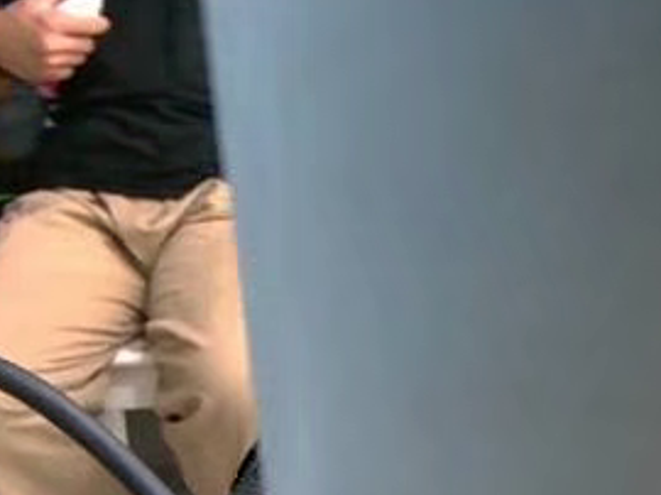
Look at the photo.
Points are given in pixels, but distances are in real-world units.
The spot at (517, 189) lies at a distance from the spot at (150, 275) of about 127.7 cm.
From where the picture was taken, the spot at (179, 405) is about 112.8 cm away.
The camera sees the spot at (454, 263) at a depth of 4.9 cm.
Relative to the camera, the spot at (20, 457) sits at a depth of 116.5 cm.
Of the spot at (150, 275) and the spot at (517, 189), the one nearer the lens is the spot at (517, 189).
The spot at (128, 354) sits 125.9 cm from the camera.
